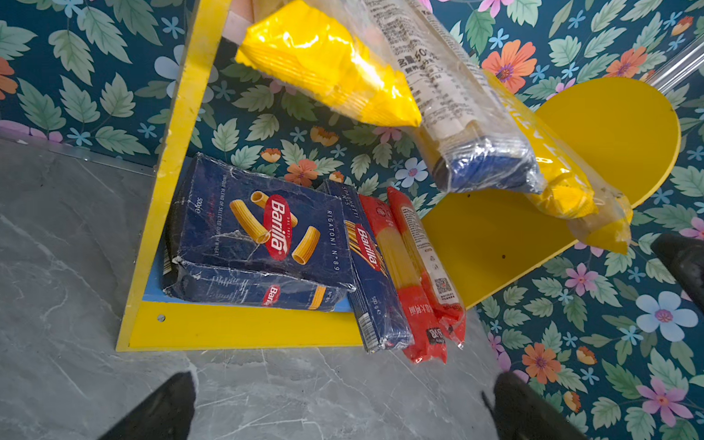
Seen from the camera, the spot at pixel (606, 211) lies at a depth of 11 inches.
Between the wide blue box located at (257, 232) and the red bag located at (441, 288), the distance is 12 inches.
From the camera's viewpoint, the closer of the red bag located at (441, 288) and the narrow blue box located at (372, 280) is the narrow blue box.
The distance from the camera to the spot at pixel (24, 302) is 14 inches.
